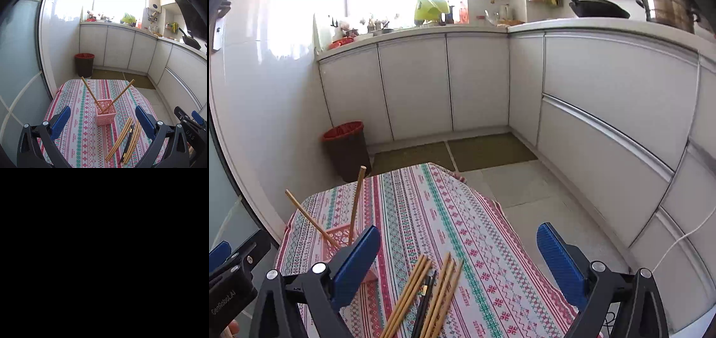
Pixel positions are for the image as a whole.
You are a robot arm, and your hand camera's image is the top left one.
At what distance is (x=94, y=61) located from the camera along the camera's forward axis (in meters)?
1.236

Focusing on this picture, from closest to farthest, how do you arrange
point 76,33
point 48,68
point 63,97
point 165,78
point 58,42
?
point 48,68
point 63,97
point 58,42
point 165,78
point 76,33

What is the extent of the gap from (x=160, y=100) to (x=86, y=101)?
984 millimetres

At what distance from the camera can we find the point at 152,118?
0.074m

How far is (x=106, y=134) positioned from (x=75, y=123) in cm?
14.5

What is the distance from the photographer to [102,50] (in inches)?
44.32

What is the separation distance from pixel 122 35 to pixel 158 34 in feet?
2.511

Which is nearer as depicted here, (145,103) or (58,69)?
(145,103)

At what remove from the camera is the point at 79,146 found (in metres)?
0.234

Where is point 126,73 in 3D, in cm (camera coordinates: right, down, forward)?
(39.7, -18.9, 133.8)

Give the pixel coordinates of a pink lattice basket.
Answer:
(105, 112)

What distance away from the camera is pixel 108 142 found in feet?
0.865

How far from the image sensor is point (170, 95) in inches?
27.62

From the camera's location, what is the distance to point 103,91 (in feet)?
1.675

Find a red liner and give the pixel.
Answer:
[84,55]

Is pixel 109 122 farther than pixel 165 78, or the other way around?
pixel 165 78

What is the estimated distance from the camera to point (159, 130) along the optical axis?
5.2 centimetres

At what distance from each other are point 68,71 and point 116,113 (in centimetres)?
81.1

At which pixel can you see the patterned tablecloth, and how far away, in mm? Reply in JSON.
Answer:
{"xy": [80, 103], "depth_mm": 418}

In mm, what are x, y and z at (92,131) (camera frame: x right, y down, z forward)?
(-49, 201, 299)
